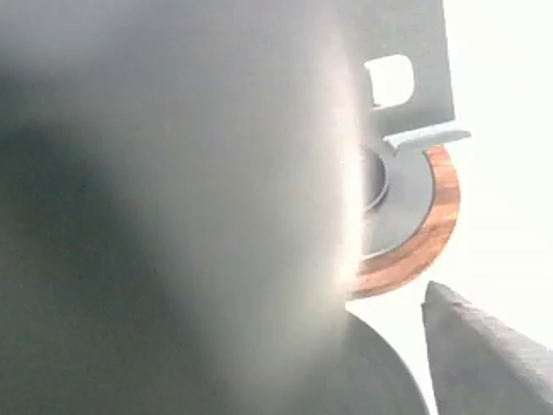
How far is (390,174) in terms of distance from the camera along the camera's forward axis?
0.27m

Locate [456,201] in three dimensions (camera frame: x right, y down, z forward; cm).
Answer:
(7.1, -0.2, 26.2)

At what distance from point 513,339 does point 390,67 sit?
115 millimetres

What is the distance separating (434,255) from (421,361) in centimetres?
4.1

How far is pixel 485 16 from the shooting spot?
0.32m

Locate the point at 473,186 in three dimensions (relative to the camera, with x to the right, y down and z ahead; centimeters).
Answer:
(8.0, -0.9, 27.0)

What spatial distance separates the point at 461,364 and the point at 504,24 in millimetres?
243

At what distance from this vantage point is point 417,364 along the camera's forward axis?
0.764 ft

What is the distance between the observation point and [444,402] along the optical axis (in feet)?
0.41

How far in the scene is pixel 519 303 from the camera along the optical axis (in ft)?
0.79

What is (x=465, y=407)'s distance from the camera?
112mm

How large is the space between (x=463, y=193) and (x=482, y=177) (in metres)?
0.01

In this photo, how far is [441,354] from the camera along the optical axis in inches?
5.04

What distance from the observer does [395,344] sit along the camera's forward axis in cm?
23.7

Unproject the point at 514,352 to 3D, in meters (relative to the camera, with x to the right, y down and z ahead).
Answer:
(0.036, 0.022, 0.100)

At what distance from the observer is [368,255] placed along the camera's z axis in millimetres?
254
